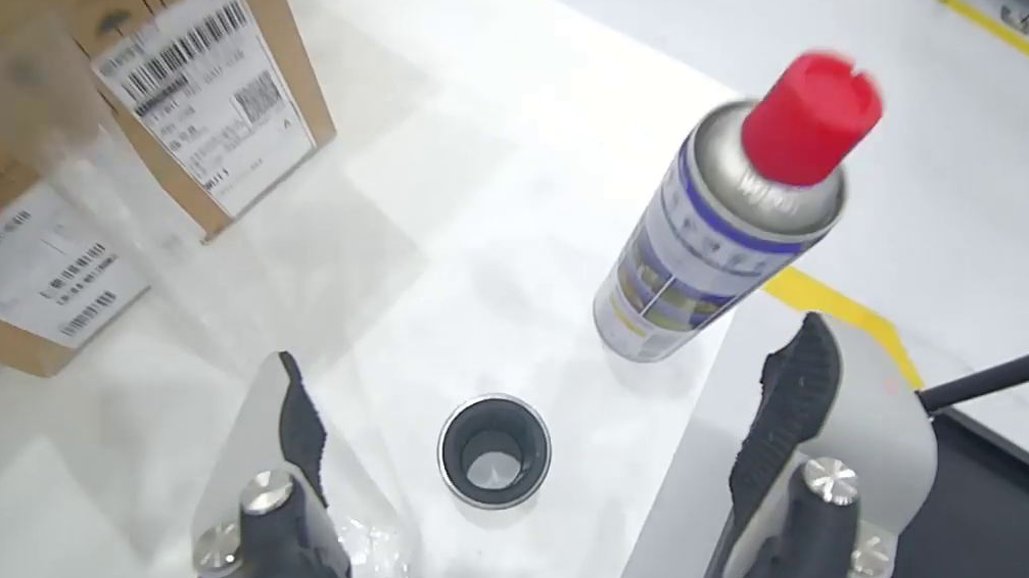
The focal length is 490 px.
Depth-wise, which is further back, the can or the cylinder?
cylinder
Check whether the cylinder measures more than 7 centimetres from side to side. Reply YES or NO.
NO.
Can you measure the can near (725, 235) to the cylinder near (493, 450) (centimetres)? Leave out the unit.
18.1
